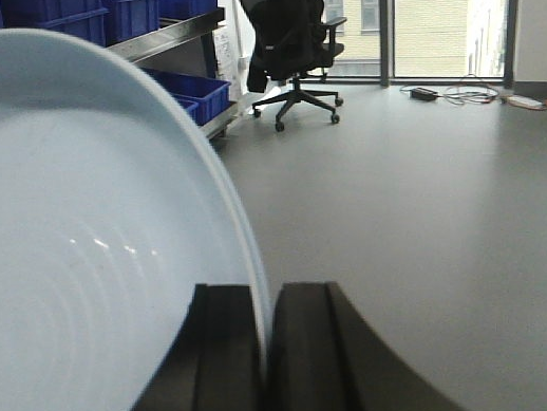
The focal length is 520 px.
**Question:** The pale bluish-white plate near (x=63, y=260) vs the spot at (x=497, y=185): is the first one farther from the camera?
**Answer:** nope

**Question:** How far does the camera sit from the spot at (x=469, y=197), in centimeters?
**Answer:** 220.6 centimeters

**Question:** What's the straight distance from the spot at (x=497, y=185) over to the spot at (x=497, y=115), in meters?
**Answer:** 0.868 meters

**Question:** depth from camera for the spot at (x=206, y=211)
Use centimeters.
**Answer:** 14.4 centimeters

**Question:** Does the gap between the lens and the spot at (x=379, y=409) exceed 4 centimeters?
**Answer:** yep

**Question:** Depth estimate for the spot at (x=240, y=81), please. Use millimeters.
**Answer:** 3233 millimeters

